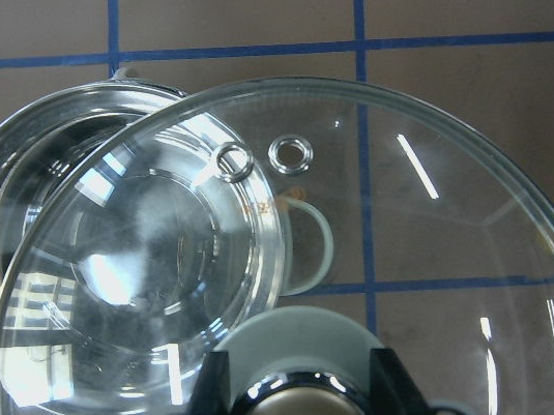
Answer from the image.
I'm checking: the spot at pixel (403, 45) further than 30 centimetres from the camera?
yes
Say how much deeper the spot at pixel (47, 171) sits than the spot at pixel (348, 326). (Unit: centimetres)
17.4 centimetres
Would the spot at pixel (158, 341) be more than 50 centimetres from the camera in this shot?
no
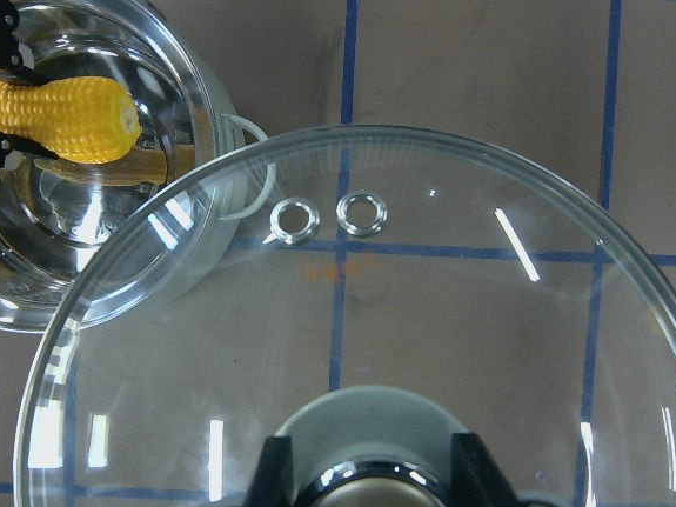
I'm checking: the spot at pixel (307, 101) further than 20 centimetres from the camera?
yes
Say how much deeper the spot at pixel (553, 93) sits than the spot at pixel (69, 437). (Unit: centimetres)
28.3 centimetres
Would the spot at pixel (81, 224) be more than 80 centimetres from the camera in this shot?
no
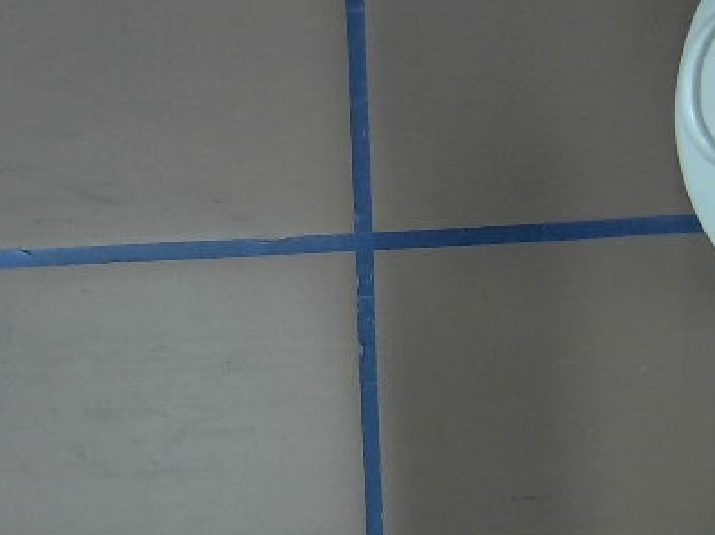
I'm checking: the spot at pixel (241, 286) further than 30 centimetres from the camera?
yes
Would the spot at pixel (636, 0) be more than 83 centimetres from the camera in this shot?
no
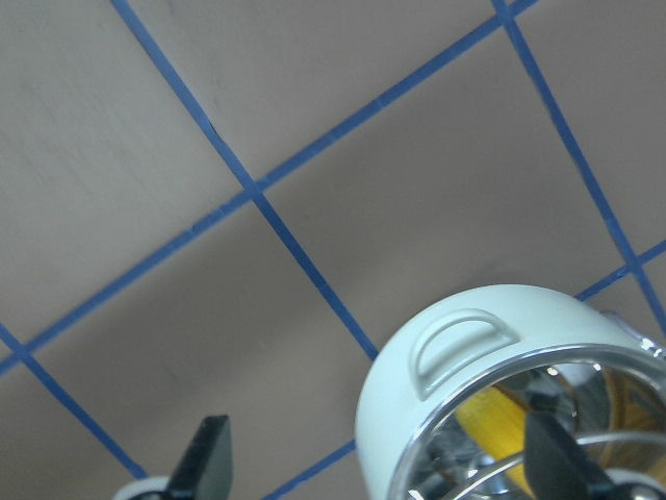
I'm checking: the spot at pixel (566, 33) further than 16 centimetres from the camera?
yes
Would the spot at pixel (25, 314) be more than 80 centimetres from the camera in this shot?
no
